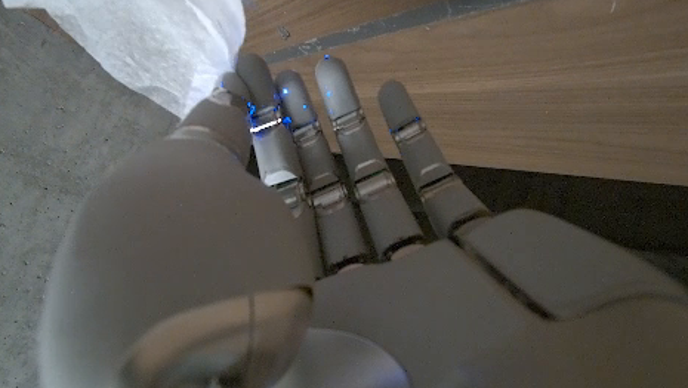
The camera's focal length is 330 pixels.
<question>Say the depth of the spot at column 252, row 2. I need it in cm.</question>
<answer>34.1 centimeters</answer>
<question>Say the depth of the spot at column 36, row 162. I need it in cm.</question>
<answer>65.8 centimeters</answer>
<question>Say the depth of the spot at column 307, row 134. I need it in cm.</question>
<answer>13.6 centimeters</answer>
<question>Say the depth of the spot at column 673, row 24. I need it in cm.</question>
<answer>22.7 centimeters</answer>
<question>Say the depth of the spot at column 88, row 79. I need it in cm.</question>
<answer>71.2 centimeters</answer>
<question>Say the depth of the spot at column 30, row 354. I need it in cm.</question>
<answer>69.4 centimeters</answer>
